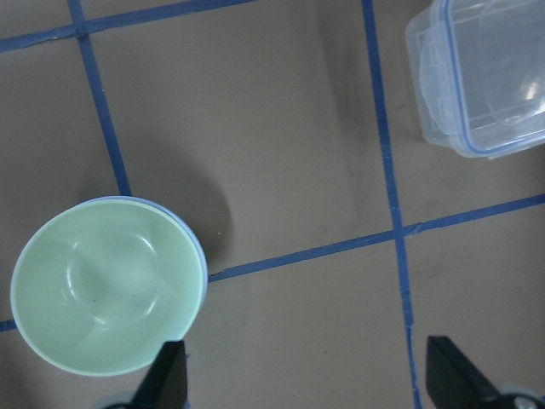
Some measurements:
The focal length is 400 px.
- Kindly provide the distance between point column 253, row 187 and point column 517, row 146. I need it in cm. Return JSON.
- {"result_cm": 22.0}
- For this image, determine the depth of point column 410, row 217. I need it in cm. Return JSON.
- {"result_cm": 39.2}
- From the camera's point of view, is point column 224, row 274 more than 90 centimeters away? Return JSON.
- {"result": false}
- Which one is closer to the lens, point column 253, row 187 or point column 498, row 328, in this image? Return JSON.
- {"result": "point column 253, row 187"}
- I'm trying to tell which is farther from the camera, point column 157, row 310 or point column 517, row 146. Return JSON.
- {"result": "point column 157, row 310"}
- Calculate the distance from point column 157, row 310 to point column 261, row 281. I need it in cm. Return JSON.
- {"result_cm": 10.0}
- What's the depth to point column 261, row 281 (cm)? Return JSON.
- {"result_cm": 39.1}
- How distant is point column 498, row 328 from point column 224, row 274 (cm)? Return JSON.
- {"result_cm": 30.1}
